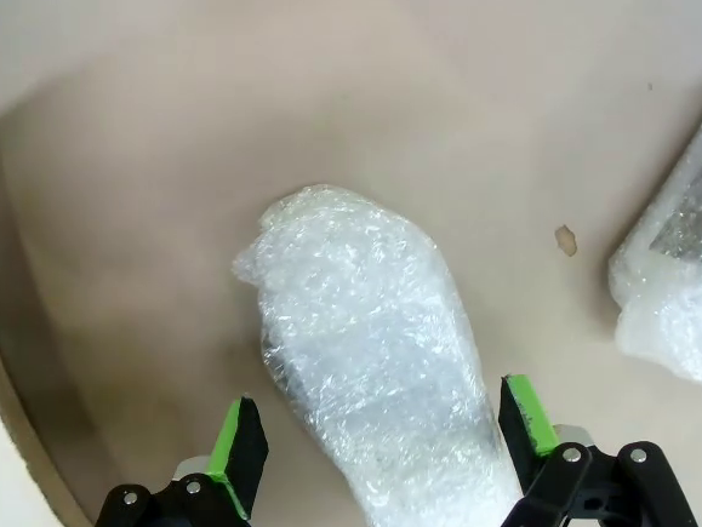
### I'd like the distance from the camera to the spot at pixel (13, 525). In inches, please.
Its depth is about 4 inches.

### When you look at this photo, can you tell me which of the two, the spot at pixel (336, 510) or the spot at pixel (629, 133), is positioned farther away from the camera that took it?
The farther one is the spot at pixel (336, 510).

### Between the spot at pixel (634, 327) and the spot at pixel (178, 189), which is at greater depth?
The spot at pixel (178, 189), it's more distant.

### What depth would a depth sensor at the camera report for the spot at pixel (222, 333) in inches?
That's 8 inches.

### What is the Euclidean distance between the spot at pixel (629, 133) and the spot at pixel (336, 510) in inches?
Straight line: 10 inches.

